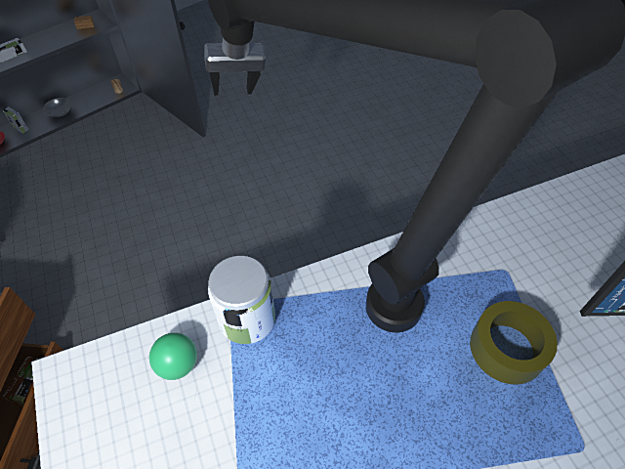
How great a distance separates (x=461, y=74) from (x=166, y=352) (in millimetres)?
2068

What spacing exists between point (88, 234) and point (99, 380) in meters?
1.18

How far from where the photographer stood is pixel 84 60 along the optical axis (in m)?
2.17

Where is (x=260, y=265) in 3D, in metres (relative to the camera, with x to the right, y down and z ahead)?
(-0.074, 0.043, 0.709)

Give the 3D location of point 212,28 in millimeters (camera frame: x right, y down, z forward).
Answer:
(-510, -1046, 2563)

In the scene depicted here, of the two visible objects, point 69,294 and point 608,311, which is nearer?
point 608,311

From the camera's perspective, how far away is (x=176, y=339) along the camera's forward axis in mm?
707

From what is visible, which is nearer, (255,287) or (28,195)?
(255,287)

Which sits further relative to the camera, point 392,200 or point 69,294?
point 392,200

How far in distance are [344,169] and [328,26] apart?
1.44 metres

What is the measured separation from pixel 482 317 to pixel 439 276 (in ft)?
0.39

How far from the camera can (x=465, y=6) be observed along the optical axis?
15.44 inches

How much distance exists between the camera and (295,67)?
7.760 ft

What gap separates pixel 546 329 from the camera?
72.8 cm

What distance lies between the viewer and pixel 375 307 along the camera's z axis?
0.77 meters

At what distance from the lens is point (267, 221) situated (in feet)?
5.98

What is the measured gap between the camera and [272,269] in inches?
66.98

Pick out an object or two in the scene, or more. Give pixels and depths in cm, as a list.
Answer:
- jar (242,299): 67.6 cm
